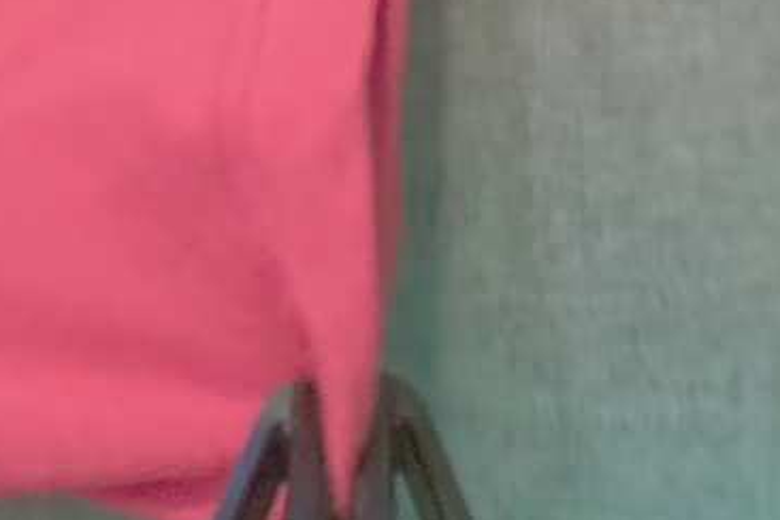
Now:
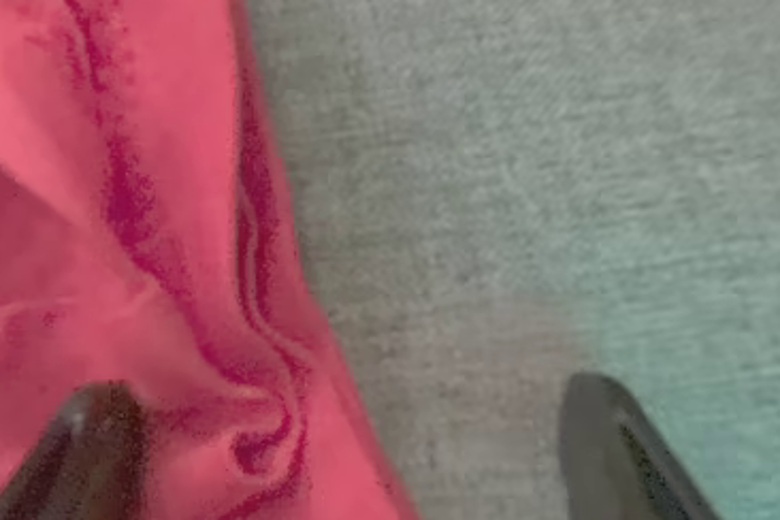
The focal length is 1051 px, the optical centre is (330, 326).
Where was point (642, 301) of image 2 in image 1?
out of view
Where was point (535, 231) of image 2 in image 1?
out of view
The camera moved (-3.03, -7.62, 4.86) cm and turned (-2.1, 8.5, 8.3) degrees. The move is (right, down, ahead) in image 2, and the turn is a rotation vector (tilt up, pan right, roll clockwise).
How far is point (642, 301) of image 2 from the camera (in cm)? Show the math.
Match in image 1: out of view, so can't triangulate
Depth ≈ 10.3 cm
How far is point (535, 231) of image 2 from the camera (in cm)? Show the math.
Match in image 1: out of view, so can't triangulate
Depth ≈ 10.7 cm
